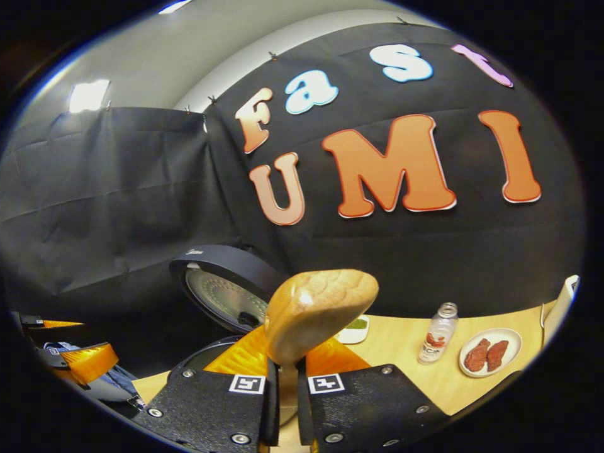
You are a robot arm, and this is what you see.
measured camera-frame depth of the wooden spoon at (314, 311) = 7.0 centimeters.
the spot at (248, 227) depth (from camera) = 99.2 centimeters.
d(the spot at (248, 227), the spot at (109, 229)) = 70.9 centimeters.
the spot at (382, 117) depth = 48.7 centimeters.
